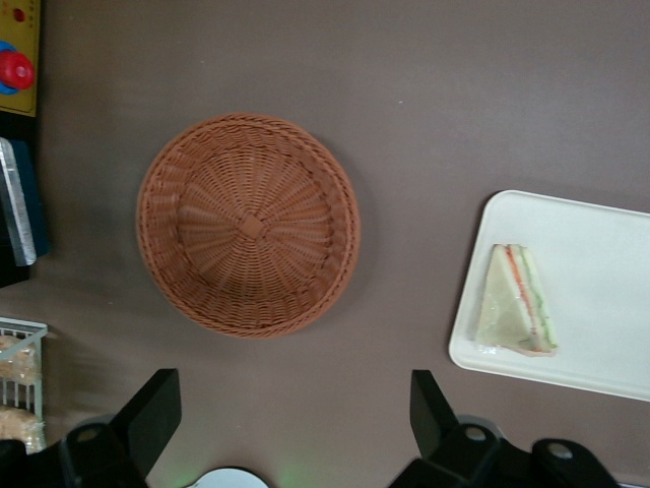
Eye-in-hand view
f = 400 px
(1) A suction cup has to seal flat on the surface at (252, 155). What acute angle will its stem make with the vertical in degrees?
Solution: 9°
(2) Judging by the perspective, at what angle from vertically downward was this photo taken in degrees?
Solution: 12°
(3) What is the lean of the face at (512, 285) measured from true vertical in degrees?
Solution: 85°
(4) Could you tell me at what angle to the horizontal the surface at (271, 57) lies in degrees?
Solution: 0°
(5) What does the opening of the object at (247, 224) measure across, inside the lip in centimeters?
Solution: 27.4 cm
